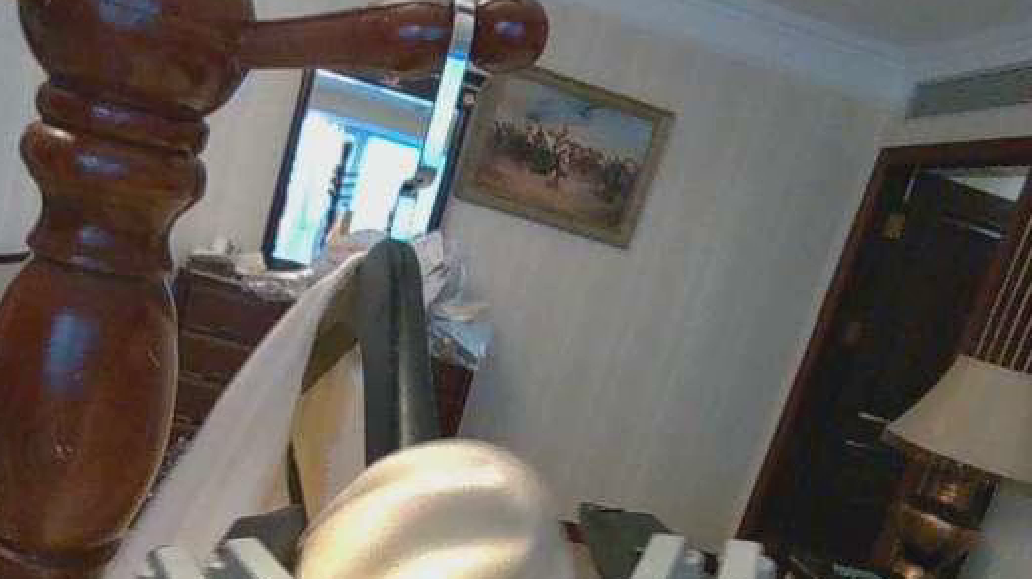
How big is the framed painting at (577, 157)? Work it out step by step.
Physical size ≈ 81.9 cm
Opposite edges: (472, 125), (649, 179)
Size in the image = √((649 - 472)² + (179 - 125)²) = 185 px
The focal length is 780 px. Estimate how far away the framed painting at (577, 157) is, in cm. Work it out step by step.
Distance from the camera = focal length · physical size / size in the image = 780 · 81.9 / 185 = 345.3 cm
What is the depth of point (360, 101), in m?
3.208
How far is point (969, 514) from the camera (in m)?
2.354
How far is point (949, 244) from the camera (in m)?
3.173
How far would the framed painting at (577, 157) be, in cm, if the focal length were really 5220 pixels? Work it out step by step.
Distance from the camera = focal length · physical size / size in the image = 5220 · 81.9 / 185 = 2310.9 cm
